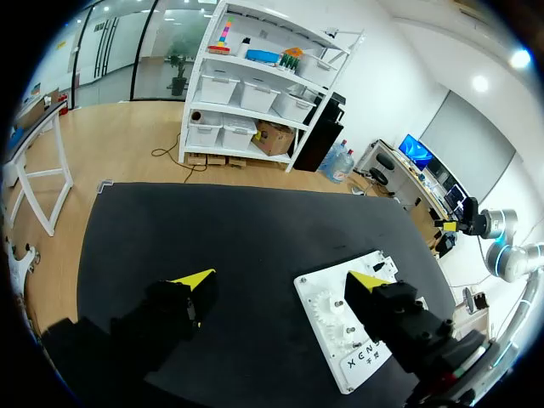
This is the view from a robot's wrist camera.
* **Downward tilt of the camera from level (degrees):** 41
